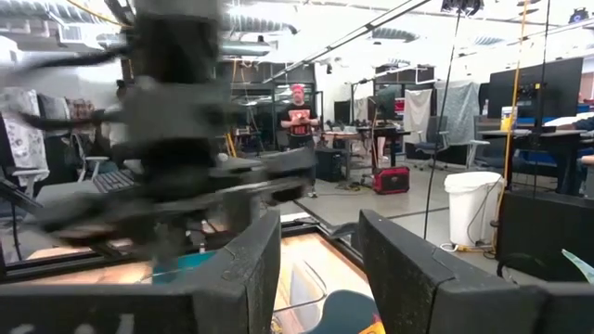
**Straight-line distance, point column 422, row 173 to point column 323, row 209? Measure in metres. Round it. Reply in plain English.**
Straight-line distance, point column 422, row 173 to point column 323, row 209: 2.6 metres.

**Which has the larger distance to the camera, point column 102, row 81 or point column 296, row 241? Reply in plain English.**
For point column 102, row 81 versus point column 296, row 241, the deeper object is point column 102, row 81.

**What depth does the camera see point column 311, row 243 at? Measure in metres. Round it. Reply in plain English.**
Point column 311, row 243 is at a depth of 0.8 metres.

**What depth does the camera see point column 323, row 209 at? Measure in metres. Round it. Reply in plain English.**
Along the camera's viewing axis, point column 323, row 209 is 3.7 metres out.

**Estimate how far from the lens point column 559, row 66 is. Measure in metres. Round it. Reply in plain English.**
Looking through the camera, point column 559, row 66 is about 2.3 metres away.

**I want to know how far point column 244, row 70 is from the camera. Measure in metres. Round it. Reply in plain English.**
The camera is separated from point column 244, row 70 by 5.8 metres.

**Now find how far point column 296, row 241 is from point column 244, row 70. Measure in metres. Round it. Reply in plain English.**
distance from point column 244, row 70 to point column 296, row 241 is roughly 5.5 metres

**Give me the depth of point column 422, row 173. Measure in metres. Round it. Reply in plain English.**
The camera sees point column 422, row 173 at a depth of 5.3 metres.

